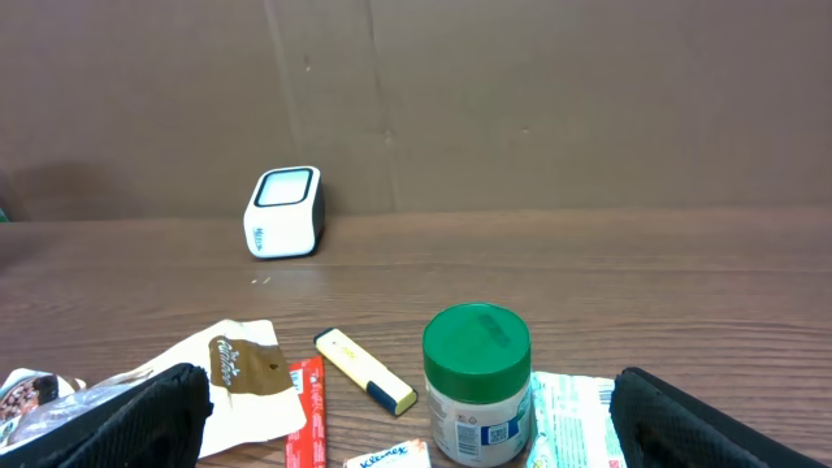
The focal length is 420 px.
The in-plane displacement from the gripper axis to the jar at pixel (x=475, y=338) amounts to 0.037 m to the right and 0.091 m down.
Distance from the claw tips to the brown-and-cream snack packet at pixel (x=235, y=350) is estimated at 0.305 m.
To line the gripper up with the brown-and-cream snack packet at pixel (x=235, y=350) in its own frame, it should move 0.150 m to the left and 0.166 m down.
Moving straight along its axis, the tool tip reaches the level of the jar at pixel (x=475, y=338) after 0.131 m.
